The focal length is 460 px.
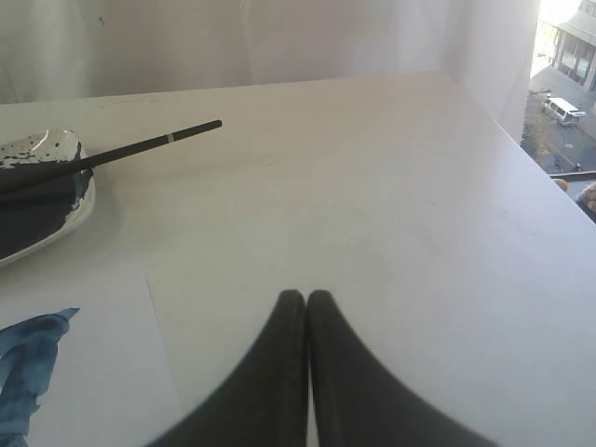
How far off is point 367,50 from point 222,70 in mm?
246

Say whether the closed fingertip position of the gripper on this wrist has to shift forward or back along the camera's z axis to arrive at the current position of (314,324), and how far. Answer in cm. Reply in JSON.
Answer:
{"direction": "back", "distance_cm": 2.2}

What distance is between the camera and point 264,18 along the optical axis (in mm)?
734

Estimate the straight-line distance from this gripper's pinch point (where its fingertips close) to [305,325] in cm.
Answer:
2.3

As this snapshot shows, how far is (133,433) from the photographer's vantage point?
0.265 meters

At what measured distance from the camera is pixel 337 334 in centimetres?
9.3

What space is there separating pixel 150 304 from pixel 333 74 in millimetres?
559

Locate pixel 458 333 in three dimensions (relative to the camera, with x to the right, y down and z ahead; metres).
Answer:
(0.108, 0.087, 0.309)

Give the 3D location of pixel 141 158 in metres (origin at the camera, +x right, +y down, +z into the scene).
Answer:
(-0.182, -0.052, 0.536)

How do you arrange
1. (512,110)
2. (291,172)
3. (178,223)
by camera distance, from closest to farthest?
(178,223) → (291,172) → (512,110)

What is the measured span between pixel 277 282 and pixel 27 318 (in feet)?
0.608

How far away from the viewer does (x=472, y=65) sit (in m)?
0.786

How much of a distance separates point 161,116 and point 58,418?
0.436 m

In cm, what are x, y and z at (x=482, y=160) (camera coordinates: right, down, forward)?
(19.7, -4.5, 48.8)

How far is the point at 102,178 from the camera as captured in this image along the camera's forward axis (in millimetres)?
504

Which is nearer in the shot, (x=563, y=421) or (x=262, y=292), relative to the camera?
(x=563, y=421)

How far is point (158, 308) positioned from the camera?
0.342 m

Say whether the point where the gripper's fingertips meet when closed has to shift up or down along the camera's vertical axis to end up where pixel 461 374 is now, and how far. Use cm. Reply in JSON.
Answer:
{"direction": "down", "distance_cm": 7.1}

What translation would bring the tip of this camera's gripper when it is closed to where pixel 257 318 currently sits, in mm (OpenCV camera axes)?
(-30, 49, 208)

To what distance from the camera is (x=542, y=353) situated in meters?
0.293

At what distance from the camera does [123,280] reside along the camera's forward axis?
0.369m

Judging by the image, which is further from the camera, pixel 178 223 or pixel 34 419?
pixel 178 223

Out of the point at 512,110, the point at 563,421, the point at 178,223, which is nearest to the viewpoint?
the point at 563,421

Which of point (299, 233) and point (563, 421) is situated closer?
point (563, 421)

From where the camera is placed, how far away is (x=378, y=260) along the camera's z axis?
0.372m

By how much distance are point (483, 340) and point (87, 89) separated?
74.0 centimetres

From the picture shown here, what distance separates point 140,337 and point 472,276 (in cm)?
24.8
